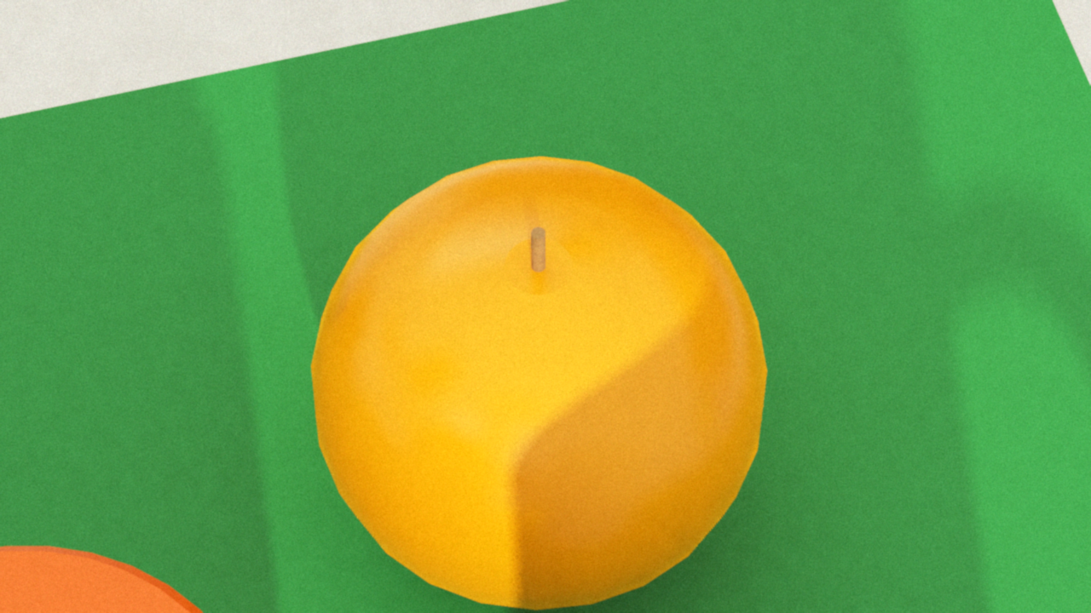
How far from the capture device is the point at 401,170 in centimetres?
67.2

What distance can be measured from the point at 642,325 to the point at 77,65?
128.2 cm

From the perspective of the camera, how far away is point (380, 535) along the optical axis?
0.584 m

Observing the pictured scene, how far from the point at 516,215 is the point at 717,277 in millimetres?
38

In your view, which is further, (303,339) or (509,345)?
(303,339)

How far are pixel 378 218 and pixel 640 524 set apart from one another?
0.122m

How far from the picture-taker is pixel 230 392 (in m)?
0.642

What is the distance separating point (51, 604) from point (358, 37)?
1333 mm

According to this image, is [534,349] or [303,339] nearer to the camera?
[534,349]

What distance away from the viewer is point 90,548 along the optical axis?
62.3cm

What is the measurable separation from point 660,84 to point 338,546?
12.8 cm

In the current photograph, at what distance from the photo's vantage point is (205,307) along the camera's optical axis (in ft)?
2.143

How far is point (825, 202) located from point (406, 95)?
0.091m

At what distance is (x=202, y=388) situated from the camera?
0.643 meters

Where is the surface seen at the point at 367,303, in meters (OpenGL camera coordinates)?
(-0.031, 0.001, -0.574)

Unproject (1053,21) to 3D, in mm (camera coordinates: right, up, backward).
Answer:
(108, 61, -693)

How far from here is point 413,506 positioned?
57.0 cm

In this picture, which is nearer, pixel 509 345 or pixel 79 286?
pixel 509 345

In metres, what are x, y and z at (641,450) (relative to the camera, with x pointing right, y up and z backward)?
(0.017, -0.025, -0.562)

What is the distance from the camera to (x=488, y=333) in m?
0.561

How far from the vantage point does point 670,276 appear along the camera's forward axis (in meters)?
0.571
